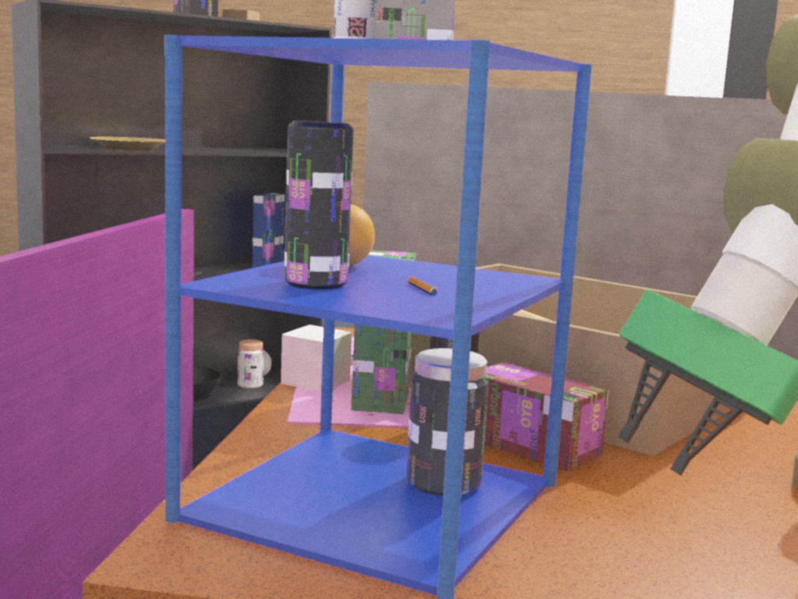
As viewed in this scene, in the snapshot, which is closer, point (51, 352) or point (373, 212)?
point (51, 352)

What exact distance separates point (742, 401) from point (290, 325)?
1.757 m

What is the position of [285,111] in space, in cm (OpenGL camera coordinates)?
(-27.7, 45.9, -232.0)

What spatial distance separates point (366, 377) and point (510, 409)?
0.188m

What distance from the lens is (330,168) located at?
75.3 cm

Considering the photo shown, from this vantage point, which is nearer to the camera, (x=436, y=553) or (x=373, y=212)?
(x=436, y=553)

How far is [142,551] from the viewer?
29.25 inches

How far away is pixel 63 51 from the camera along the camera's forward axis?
6.588ft

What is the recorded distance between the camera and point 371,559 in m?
0.734

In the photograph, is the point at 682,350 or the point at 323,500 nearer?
the point at 682,350

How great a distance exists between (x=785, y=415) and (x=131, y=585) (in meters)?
0.494

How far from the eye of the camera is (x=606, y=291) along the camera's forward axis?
4.380 ft

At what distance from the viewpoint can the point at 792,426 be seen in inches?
44.63

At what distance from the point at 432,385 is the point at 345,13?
0.342 metres

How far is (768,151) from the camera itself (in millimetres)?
733

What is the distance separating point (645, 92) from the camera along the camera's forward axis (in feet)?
13.748

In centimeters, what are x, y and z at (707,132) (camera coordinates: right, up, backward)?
(52.9, 28.5, -162.7)

